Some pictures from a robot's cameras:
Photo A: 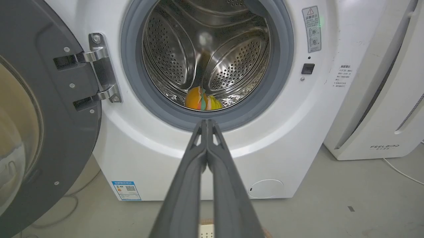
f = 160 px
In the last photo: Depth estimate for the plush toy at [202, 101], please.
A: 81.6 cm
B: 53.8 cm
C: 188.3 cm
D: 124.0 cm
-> B
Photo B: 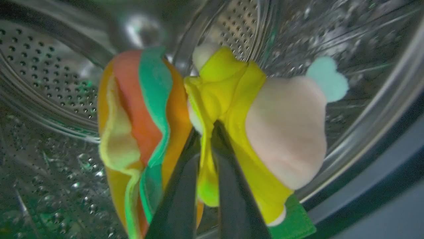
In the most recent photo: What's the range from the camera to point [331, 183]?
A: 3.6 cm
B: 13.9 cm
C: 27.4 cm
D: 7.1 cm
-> B
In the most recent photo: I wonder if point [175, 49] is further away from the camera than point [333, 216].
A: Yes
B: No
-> A
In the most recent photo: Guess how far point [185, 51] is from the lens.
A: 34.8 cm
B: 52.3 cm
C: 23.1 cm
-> A
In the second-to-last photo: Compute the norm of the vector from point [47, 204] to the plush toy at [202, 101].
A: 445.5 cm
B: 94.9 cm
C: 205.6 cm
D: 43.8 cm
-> D
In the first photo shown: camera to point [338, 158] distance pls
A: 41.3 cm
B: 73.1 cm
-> B
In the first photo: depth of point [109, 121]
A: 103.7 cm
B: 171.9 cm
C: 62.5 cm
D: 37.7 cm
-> D
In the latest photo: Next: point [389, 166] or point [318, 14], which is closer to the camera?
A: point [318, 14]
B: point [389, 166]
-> B
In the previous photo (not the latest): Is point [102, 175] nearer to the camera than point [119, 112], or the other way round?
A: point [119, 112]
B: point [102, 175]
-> A
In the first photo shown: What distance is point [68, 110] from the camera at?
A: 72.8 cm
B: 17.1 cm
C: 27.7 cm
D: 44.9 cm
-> C
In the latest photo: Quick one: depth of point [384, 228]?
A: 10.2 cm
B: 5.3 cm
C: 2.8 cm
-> A
